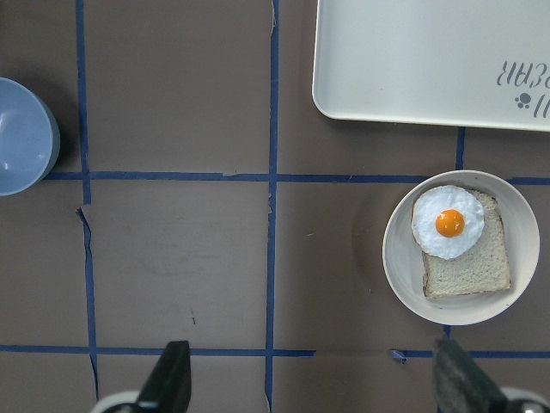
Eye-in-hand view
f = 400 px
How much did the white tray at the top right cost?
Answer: The photo can't tell us what the tray cost.
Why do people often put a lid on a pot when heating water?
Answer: A lid traps heat, so the water comes to a boil faster.
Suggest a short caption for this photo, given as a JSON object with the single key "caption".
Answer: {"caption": "A fried egg and a slice of bread in a white dish on a taped brown surface"}
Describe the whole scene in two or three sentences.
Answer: A brown surface is marked off into a grid with blue tape, and dark gripper fingers show at the bottom edge. On the right, a round white dish holds a slice of bread and a fried egg, with a white tray above it. Part of a light blue bowl is visible at the left edge.
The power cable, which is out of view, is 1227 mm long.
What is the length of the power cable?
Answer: 1227 mm
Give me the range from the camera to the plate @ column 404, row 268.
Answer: 20.6 inches
